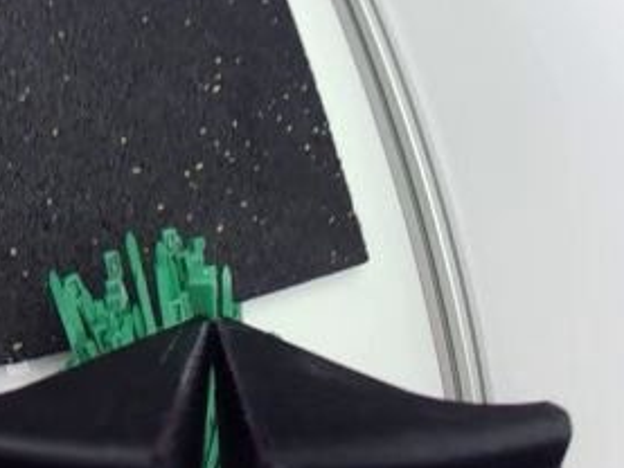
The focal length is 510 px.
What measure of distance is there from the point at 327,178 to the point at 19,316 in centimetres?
28.3

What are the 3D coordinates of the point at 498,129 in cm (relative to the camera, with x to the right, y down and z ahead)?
(19.0, -9.9, 48.1)

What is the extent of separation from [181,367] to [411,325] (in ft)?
1.515

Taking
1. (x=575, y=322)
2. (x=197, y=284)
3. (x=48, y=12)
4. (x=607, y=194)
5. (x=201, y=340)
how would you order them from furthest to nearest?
(x=575, y=322)
(x=607, y=194)
(x=48, y=12)
(x=197, y=284)
(x=201, y=340)

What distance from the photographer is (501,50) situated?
458mm

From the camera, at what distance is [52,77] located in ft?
1.031

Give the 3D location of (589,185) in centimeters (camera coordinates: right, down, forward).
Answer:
(25.8, -3.8, 42.2)

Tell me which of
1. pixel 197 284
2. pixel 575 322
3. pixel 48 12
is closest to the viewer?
pixel 197 284

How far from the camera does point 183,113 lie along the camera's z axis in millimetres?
377

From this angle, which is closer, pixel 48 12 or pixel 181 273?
pixel 181 273

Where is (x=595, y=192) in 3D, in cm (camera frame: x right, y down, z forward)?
(26.3, -3.2, 41.8)

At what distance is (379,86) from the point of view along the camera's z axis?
52.9 centimetres

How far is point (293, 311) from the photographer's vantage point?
1.380ft

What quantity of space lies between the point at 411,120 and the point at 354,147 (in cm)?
6.8

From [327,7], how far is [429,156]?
197 mm

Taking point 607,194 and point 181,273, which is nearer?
point 181,273

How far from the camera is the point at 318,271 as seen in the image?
0.430 m

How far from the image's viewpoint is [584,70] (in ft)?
1.311

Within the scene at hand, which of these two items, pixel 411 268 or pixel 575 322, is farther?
pixel 411 268

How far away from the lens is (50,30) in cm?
31.8

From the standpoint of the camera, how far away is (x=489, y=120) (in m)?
0.487

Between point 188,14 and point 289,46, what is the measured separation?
106 millimetres

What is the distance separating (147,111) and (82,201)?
88mm
